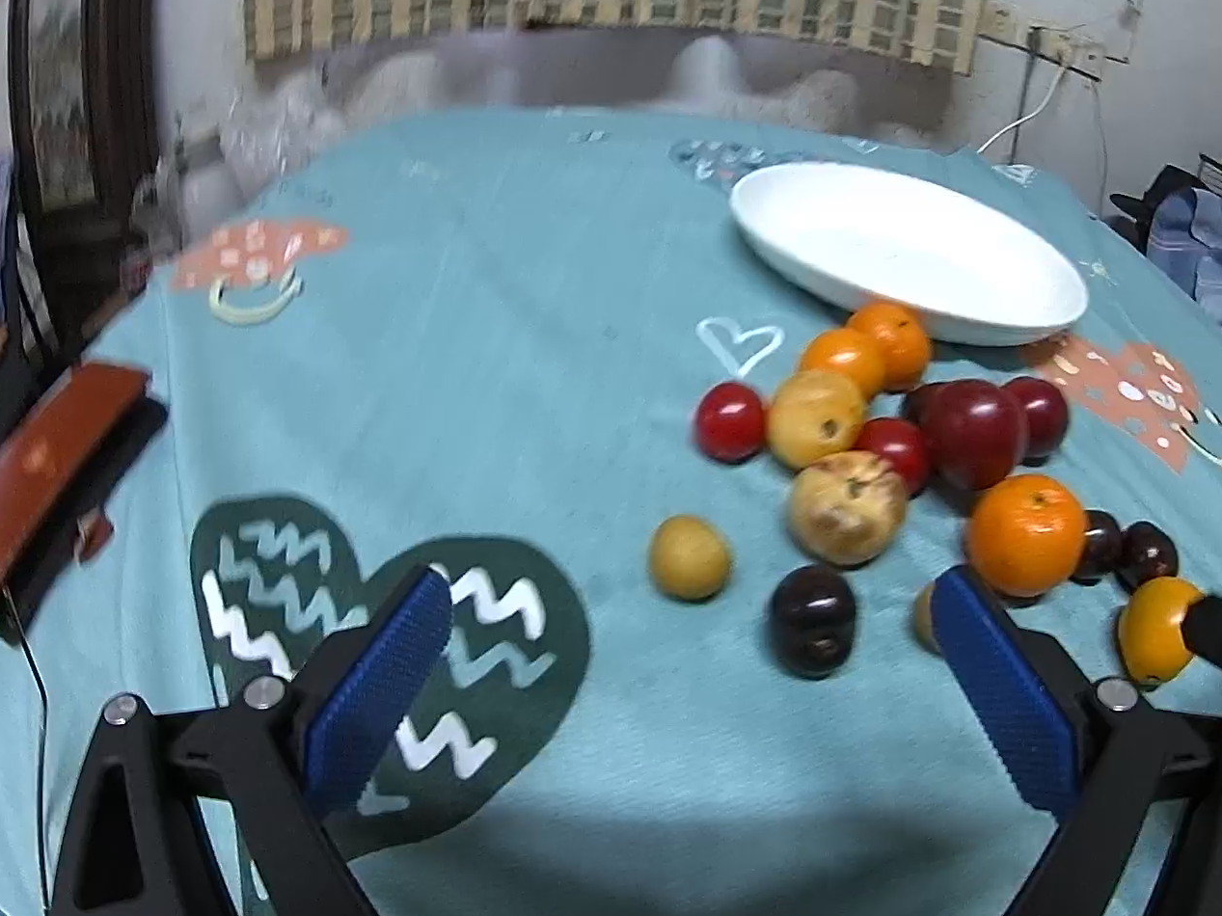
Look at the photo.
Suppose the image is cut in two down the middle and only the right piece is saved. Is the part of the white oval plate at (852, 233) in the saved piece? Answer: yes
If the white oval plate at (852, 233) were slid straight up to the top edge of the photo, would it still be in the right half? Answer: yes
